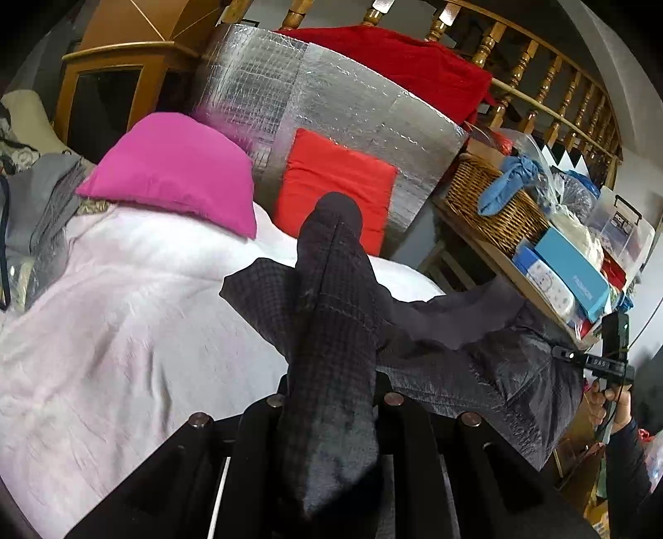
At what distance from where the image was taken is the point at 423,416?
0.232 ft

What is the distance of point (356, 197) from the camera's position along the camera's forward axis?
80.9 centimetres

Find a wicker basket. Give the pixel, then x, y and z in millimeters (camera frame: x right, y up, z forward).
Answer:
(473, 185), at (482, 327, 729)

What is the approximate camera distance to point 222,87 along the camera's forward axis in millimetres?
576

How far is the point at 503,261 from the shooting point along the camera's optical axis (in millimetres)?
680

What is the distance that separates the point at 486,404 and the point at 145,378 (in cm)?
38.9

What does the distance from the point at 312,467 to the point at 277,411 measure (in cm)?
2.5

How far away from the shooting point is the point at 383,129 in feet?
2.555

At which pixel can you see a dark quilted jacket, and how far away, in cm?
(477,365), 18.8 cm

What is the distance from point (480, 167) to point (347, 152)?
0.467 metres

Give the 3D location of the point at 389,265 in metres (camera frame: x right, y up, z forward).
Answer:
(0.190, 0.052, 0.834)

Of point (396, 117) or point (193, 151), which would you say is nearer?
point (193, 151)

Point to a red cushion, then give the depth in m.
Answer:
(336, 183), 0.782 m

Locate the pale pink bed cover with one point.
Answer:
(116, 332)

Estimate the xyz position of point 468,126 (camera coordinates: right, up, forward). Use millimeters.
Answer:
(516, 588, 729)

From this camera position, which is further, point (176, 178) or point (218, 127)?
point (218, 127)

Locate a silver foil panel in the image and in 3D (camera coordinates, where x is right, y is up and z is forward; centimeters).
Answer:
(352, 104), at (6.9, 59.7, 70.5)

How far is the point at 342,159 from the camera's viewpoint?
78.9 centimetres

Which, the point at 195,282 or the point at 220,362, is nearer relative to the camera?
the point at 220,362

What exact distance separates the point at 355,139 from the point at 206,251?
2.124ft

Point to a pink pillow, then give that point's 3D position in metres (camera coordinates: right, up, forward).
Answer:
[174,174], at (-0.295, 0.198, 0.377)

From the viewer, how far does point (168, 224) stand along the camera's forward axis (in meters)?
0.420

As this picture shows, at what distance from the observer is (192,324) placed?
0.364m
